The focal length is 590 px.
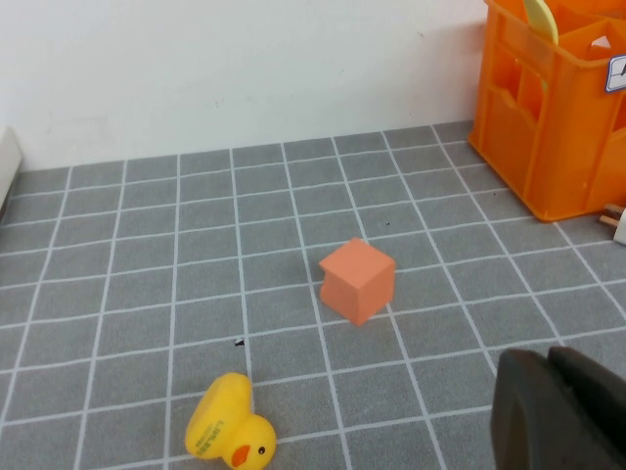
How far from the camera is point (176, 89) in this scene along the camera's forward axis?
532mm

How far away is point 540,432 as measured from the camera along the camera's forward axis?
0.266ft

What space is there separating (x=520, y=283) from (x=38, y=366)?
32.8 centimetres

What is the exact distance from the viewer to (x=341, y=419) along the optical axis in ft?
1.122

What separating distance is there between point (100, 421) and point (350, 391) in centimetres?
14.9

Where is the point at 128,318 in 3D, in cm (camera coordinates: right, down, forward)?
(-12.6, 5.3, 41.3)

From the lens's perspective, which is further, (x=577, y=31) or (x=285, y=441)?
(x=577, y=31)

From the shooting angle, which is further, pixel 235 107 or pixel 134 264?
pixel 235 107

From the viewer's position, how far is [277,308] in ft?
1.347

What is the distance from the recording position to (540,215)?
1.499 ft

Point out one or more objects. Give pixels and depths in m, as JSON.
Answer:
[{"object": "orange cube", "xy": [357, 280], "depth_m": 0.374}]

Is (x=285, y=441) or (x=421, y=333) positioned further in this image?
(x=421, y=333)

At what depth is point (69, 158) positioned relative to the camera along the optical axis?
0.562 meters

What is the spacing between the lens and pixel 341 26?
0.514 meters

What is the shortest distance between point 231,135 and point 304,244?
6.56 inches

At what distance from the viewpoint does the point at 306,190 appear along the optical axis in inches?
20.35

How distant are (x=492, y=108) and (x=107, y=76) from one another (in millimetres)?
330

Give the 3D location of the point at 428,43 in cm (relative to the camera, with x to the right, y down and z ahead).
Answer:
(10.7, -17.9, 53.5)
